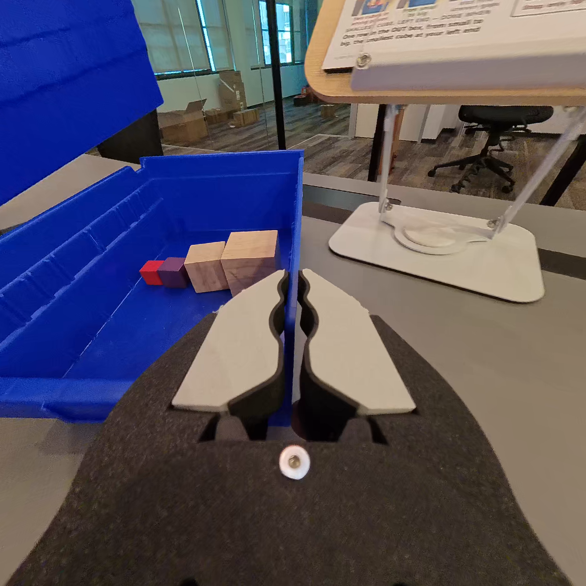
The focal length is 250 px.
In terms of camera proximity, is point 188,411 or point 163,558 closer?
point 163,558

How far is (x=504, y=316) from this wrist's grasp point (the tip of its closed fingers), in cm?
21.3

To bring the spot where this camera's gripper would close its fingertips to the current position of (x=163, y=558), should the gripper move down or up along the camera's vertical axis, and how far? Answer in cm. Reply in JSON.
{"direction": "down", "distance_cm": 5.1}

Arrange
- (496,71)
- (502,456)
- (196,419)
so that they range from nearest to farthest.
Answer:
1. (196,419)
2. (502,456)
3. (496,71)

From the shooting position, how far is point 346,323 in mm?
90

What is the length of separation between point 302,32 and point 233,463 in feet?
22.660

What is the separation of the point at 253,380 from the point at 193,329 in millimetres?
31

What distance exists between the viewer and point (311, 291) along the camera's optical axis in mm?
108

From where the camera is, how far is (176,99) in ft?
14.718

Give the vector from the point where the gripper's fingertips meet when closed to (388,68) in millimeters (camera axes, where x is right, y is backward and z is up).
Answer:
(78, -59, 174)

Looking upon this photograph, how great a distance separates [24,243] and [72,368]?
0.105 meters

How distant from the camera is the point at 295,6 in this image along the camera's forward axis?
4.472 meters

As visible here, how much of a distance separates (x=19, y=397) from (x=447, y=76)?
13.62 inches

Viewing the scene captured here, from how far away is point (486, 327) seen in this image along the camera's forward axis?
0.716 feet

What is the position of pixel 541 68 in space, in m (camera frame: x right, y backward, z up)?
(0.165, -0.164, 0.149)

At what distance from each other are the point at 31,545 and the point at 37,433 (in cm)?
6.9

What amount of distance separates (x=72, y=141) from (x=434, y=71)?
318 mm

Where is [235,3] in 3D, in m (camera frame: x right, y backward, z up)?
(-1.139, -4.868, 5.726)

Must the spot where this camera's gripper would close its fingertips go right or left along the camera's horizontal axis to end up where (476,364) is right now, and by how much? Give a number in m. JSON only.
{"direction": "right", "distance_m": 0.144}

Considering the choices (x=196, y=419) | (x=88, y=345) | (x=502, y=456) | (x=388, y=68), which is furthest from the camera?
(x=88, y=345)

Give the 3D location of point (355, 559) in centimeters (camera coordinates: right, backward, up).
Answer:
(1.0, -3.8, -4.1)

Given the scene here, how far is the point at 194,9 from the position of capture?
4.629 metres

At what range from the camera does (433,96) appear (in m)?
0.204

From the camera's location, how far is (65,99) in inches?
8.47

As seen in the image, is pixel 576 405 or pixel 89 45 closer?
pixel 576 405

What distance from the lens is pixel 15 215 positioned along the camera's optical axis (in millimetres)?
577
